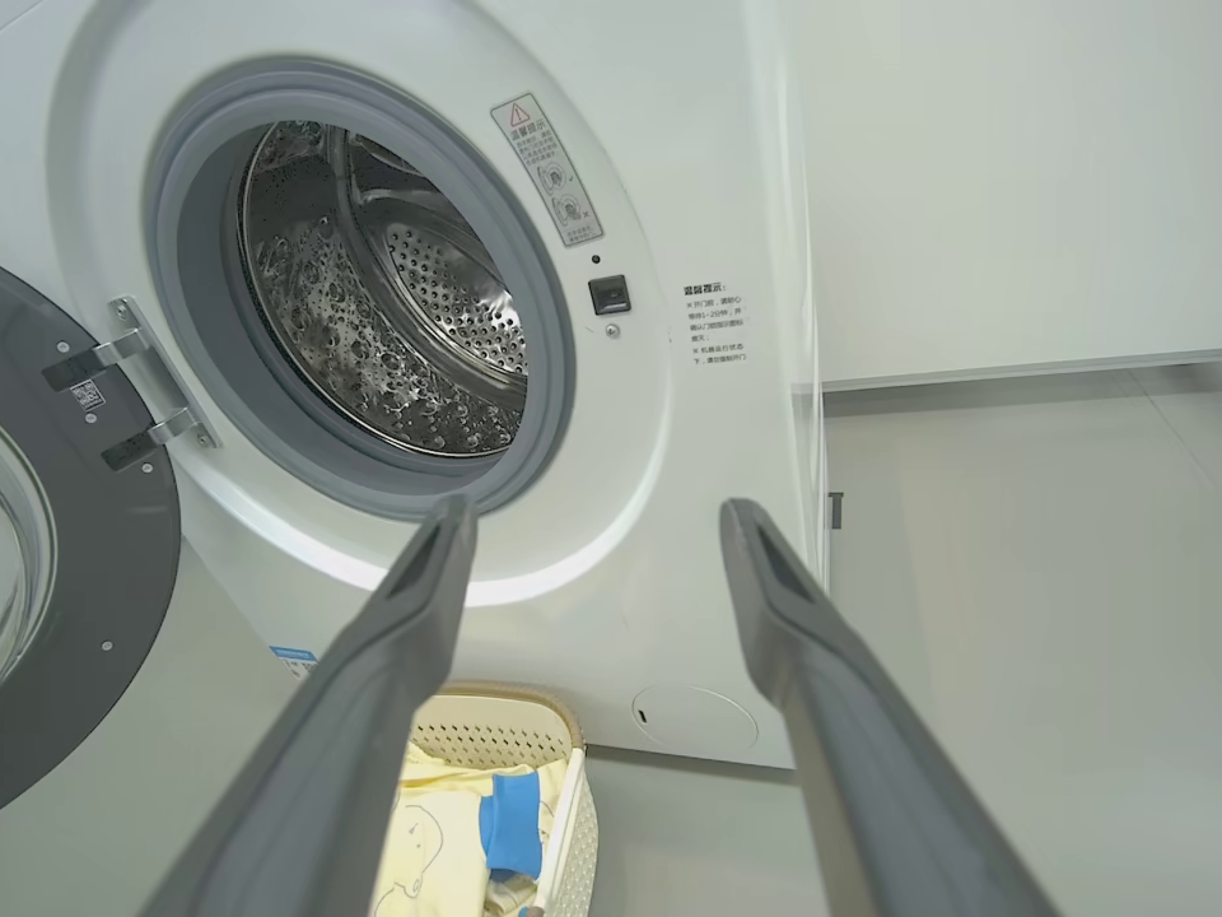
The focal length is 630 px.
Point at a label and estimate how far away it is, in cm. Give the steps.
Position in the image: (545, 171)
Opposite edges: (510, 101), (590, 240)
Apparent size = sqrt((590 - 510)^2 + (240 - 101)^2) = 160 px
True size ≈ 7.5 cm
Distance from the camera = focal length * true size / apparent size = 630 * 7.5 / 160 = 29.5 cm
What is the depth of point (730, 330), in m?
0.315
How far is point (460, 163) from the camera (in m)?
0.321
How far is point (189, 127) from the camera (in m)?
0.353
